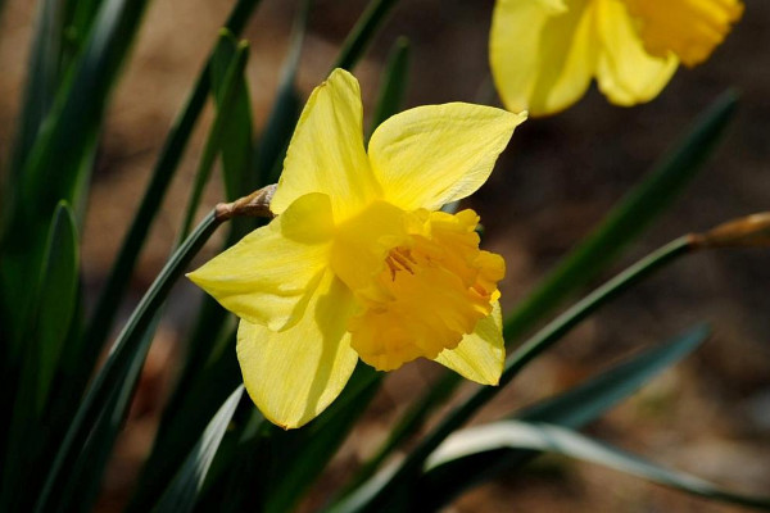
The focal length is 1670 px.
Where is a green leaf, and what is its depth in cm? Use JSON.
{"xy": [562, 413], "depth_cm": 47.5}
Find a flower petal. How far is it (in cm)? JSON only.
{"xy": [300, 358], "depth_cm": 34.2}
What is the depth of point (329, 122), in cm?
33.6
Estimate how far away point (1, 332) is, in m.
0.438
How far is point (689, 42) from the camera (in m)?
0.432
